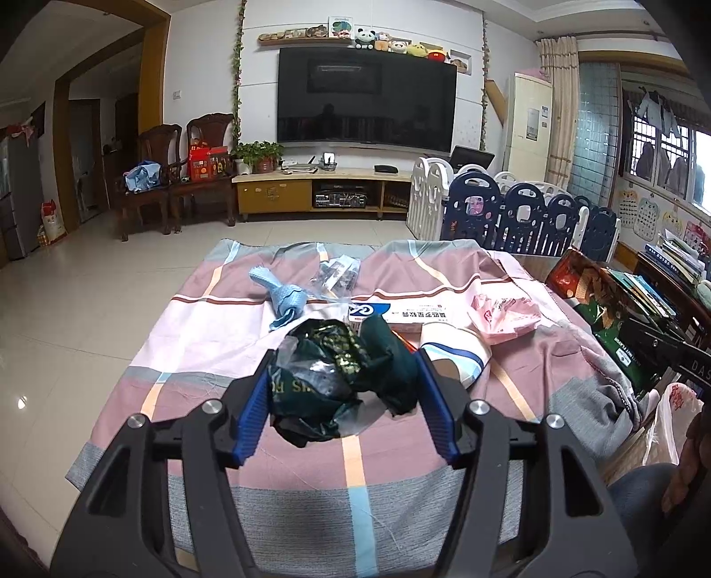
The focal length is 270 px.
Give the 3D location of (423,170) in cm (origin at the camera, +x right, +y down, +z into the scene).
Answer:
(54.0, -78.9, 170.9)

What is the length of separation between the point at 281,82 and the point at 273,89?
0.090 meters

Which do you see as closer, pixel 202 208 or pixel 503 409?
pixel 503 409

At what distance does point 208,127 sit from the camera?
202.3 centimetres

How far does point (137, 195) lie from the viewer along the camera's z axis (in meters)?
1.796

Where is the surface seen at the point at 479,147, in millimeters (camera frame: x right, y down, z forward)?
(1404, -1435, 2331)

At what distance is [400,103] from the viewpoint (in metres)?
2.064

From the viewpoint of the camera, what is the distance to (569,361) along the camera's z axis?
0.272 m

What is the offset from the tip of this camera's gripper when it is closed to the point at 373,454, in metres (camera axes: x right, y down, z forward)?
(0.025, 0.110, 0.071)

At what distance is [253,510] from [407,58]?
2871 mm

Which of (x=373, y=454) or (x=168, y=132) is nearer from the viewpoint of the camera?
(x=373, y=454)

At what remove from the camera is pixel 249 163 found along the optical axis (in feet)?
6.546

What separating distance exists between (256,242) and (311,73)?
63.44 inches

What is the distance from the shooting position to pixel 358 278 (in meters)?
0.453

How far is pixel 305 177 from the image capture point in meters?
1.997

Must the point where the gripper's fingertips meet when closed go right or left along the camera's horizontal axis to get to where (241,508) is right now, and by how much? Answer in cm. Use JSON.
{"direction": "left", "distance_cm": 8.0}

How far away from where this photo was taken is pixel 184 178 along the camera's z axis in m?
1.897

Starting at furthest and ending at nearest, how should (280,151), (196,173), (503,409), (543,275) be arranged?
(280,151)
(196,173)
(543,275)
(503,409)

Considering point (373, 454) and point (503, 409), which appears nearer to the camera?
point (373, 454)

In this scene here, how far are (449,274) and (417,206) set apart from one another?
157.0cm

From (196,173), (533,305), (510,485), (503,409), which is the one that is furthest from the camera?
(196,173)

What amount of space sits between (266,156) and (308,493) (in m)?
2.297

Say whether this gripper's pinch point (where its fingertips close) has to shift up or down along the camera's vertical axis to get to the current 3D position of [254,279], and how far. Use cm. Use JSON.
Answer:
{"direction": "up", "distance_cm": 4.4}

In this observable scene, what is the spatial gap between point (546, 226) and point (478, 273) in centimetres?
150.7

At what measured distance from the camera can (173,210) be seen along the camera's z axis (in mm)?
1961

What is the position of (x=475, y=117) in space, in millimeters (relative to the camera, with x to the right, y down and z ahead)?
(1324, -1706, 2156)

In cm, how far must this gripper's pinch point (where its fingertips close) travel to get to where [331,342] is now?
2.3
